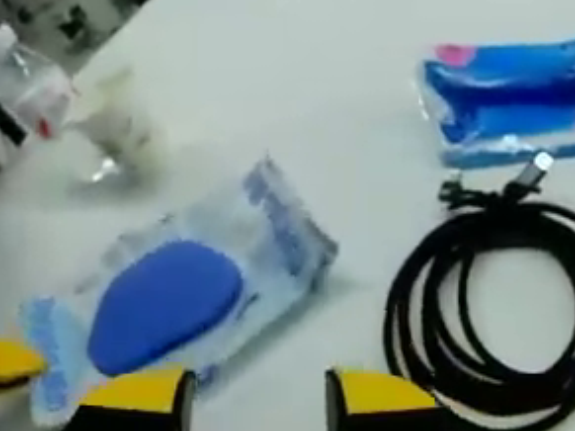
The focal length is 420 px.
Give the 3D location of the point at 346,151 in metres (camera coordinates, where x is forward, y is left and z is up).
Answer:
(0.276, -0.040, 0.042)

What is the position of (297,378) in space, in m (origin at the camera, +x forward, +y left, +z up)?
(0.193, -0.006, -0.080)

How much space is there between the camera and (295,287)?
21.5 cm

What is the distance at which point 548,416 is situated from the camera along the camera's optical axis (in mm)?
131

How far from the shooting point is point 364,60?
1.095 ft

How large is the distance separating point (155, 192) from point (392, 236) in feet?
0.663

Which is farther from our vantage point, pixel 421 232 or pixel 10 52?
pixel 10 52

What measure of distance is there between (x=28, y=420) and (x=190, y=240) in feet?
0.598

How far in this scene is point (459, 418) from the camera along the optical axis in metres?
0.150

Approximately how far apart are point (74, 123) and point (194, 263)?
0.163 meters

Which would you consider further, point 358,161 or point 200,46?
point 200,46

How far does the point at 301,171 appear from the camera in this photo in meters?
0.281

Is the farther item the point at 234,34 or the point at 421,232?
the point at 234,34

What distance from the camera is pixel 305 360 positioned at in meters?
0.198

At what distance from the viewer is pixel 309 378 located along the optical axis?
7.53 inches

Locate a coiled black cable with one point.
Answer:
[506,311]

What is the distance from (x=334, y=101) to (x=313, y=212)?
0.106 meters

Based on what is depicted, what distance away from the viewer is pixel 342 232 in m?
0.237
